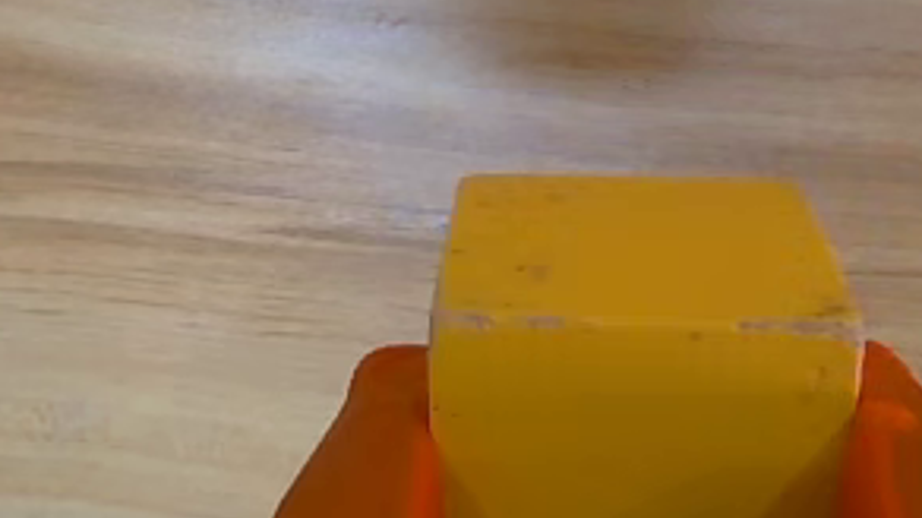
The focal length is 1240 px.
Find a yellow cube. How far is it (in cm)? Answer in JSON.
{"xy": [645, 339], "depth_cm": 12.0}
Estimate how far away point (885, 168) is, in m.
0.225
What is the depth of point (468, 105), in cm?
21.6
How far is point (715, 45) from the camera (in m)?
0.212
